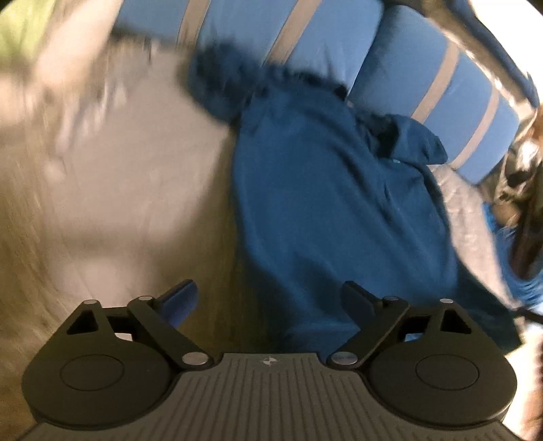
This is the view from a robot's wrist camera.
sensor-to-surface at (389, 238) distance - 35.6 centimeters
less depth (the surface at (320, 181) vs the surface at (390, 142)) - the surface at (320, 181)
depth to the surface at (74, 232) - 21.6 centimeters
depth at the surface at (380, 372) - 5.2 centimeters
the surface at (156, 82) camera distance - 37.2 centimeters
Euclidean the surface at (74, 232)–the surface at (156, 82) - 31.3 centimeters
